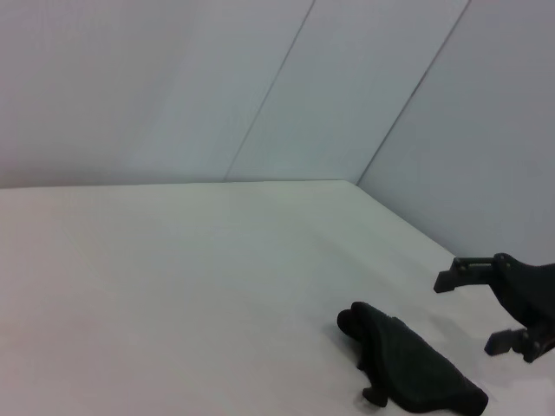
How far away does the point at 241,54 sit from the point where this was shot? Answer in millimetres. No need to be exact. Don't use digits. five hundred twenty-seven millimetres
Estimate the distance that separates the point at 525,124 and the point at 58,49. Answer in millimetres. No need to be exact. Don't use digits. six hundred seventy millimetres
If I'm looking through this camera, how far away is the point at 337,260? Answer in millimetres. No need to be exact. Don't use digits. six hundred eight millimetres
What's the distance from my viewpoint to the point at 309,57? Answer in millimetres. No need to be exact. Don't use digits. six hundred thirteen millimetres
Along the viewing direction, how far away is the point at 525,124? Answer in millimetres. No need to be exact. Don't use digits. seven hundred ninety-five millimetres
